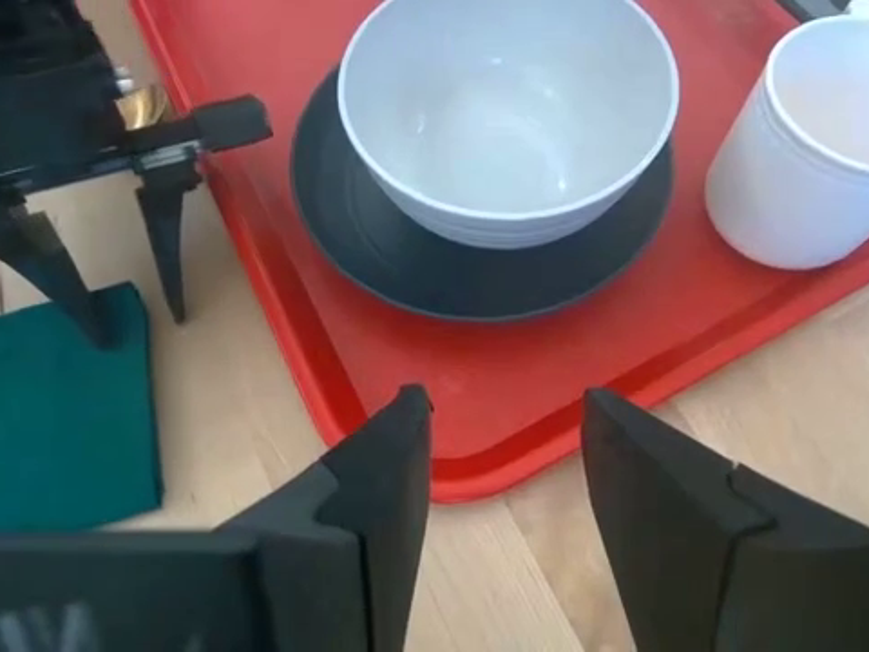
Prompt: Suppose a robot must pull the white cup, not push it, so it lines up with the image centre. Which side of the white cup should the gripper hold, left or right?
Response: left

Prompt: Should a planner that only sees the left half of the picture be able to grasp the white cup?
Response: no

